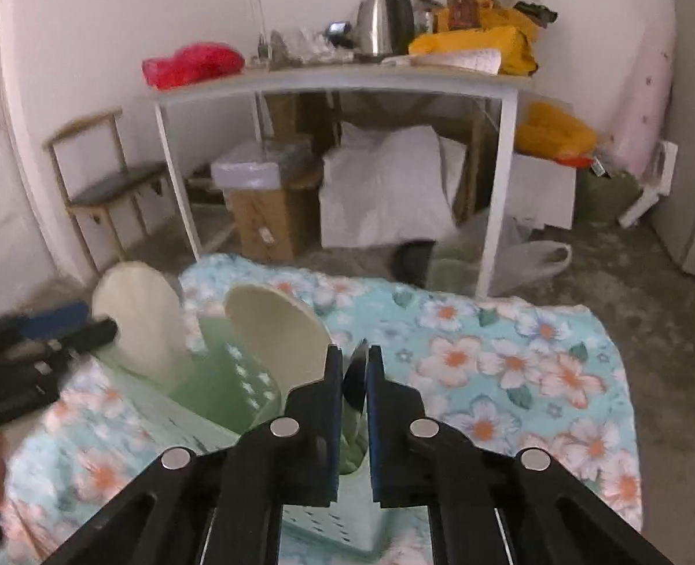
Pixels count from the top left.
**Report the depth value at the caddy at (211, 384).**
The caddy at (211, 384) sits about 0.223m away.

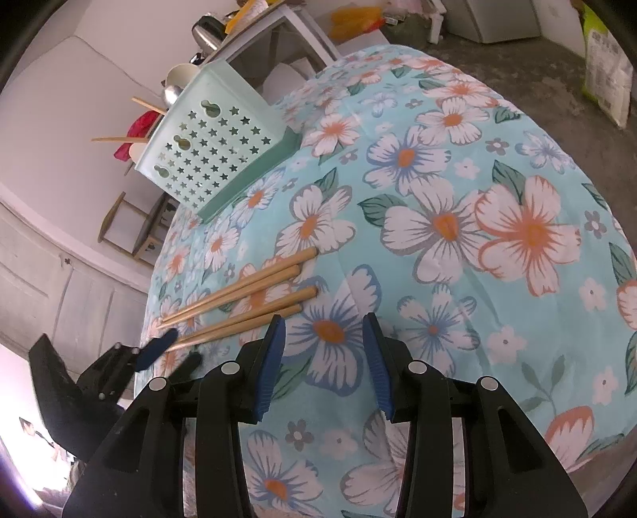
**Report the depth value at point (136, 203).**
Point (136, 203) sits about 1.385m away.

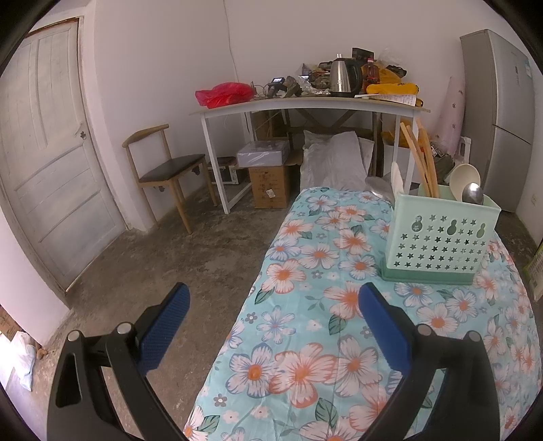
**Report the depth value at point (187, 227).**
Point (187, 227) sits about 1.261m away.

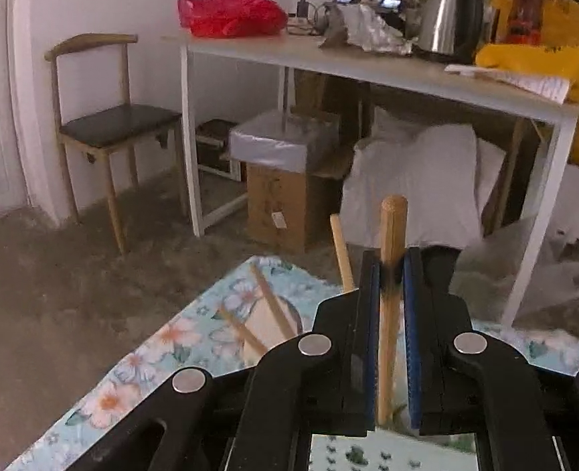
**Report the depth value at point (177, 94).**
Point (177, 94) sits about 1.841m away.

